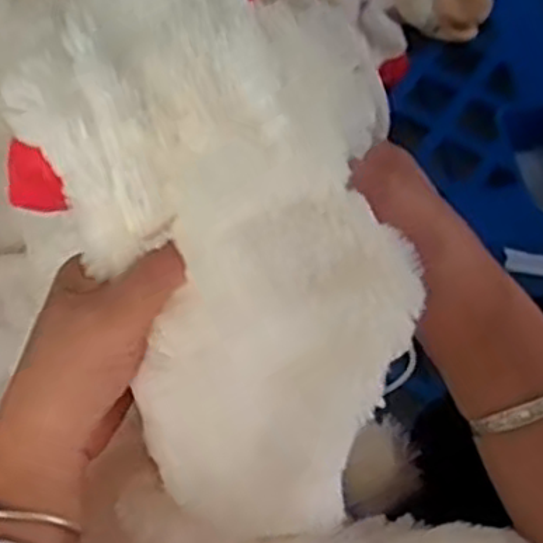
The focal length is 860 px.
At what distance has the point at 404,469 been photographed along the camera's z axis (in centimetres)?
47.9

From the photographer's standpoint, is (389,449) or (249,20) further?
(389,449)

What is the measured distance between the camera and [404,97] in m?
1.296

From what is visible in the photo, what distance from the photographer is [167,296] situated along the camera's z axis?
367 mm

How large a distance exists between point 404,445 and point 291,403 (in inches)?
6.44

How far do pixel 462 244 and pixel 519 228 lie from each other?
776mm

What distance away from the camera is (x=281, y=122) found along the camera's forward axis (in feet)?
1.149

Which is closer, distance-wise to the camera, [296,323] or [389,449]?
[296,323]

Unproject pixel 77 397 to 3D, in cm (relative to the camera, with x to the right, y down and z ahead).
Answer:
(-8.5, 5.5, 37.5)

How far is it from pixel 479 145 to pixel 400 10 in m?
0.260

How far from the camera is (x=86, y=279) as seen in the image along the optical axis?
386 millimetres

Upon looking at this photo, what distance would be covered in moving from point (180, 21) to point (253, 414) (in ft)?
0.539

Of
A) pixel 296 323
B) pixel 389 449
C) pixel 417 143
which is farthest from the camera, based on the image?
pixel 417 143

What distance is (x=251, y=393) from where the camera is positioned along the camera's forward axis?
1.173 feet

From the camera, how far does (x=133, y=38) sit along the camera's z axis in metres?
0.361

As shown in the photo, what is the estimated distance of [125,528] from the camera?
0.415 m

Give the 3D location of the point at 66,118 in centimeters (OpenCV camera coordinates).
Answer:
(-8.2, -6.1, 35.1)

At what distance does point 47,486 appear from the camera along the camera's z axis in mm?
378

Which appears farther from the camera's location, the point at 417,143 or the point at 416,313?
the point at 417,143

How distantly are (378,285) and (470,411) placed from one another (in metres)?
0.094

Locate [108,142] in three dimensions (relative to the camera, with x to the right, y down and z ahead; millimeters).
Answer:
(-66, -52, 352)

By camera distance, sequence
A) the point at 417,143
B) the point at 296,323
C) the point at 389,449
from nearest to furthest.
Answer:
the point at 296,323 < the point at 389,449 < the point at 417,143

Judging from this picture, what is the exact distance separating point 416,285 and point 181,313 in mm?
103
